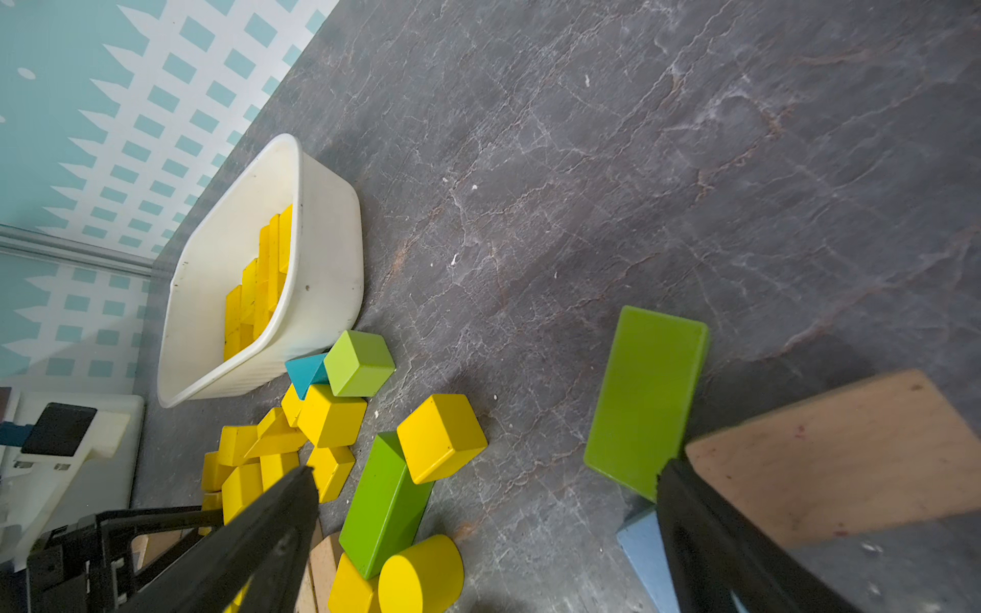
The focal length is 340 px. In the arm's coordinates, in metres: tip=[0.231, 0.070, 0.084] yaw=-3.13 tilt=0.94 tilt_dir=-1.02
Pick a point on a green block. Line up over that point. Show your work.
Green block: at (659, 350)
Where the gripper would land: (582, 461)
Offset right in the picture ≈ 0.041 m
Offset up in the picture ≈ 0.040 m
Picture right, in the arm's axes = (cos(yaw), sin(yaw)) = (cos(-3.13), sin(-3.13)) = (-1.000, -0.012)
Picture up, in the arm's axes = (-sin(yaw), cos(yaw)) = (0.012, -1.000)
Move = offset right × picture right + offset up × picture up = 0.041 × (-1.000, -0.012) + 0.040 × (0.012, -1.000) = (-0.041, -0.040) m
Goal = tip + move = (0.231, 0.070) + (-0.041, -0.040) = (0.190, 0.030) m
Length of the move = √((-0.041)² + (-0.040)²) = 0.057 m
Lined up already (within 0.02 m)? 0.057 ≥ 0.02, so no
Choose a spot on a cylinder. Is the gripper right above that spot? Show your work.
Cylinder: at (420, 582)
Where the gripper would land: (582, 461)
Offset right in the picture ≈ -0.070 m
Offset up in the picture ≈ -0.050 m
Picture right, in the arm's axes = (cos(yaw), sin(yaw)) = (cos(-3.13), sin(-3.13)) = (-1.000, -0.012)
Picture up, in the arm's axes = (-sin(yaw), cos(yaw)) = (0.012, -1.000)
Move = offset right × picture right + offset up × picture up = -0.070 × (-1.000, -0.012) + (-0.050) × (0.012, -1.000) = (0.069, 0.051) m
Goal = tip + move = (0.231, 0.070) + (0.069, 0.051) = (0.300, 0.121) m
Length of the move = √(0.069² + 0.051²) = 0.086 m
Lined up (within 0.02 m)? 0.086 ≥ 0.02, so no
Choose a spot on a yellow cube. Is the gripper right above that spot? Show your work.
Yellow cube: at (441, 435)
Where the gripper would land: (582, 461)
Offset right in the picture ≈ -0.058 m
Offset up in the picture ≈ 0.009 m
Picture right, in the arm's axes = (cos(yaw), sin(yaw)) = (cos(-3.13), sin(-3.13)) = (-1.000, -0.012)
Picture up, in the arm's axes = (-sin(yaw), cos(yaw)) = (0.012, -1.000)
Move = offset right × picture right + offset up × picture up = -0.058 × (-1.000, -0.012) + 0.009 × (0.012, -1.000) = (0.058, -0.008) m
Goal = tip + move = (0.231, 0.070) + (0.058, -0.008) = (0.289, 0.062) m
Length of the move = √(0.058² + (-0.008)²) = 0.059 m
Lined up (within 0.02 m)? 0.059 ≥ 0.02, so no
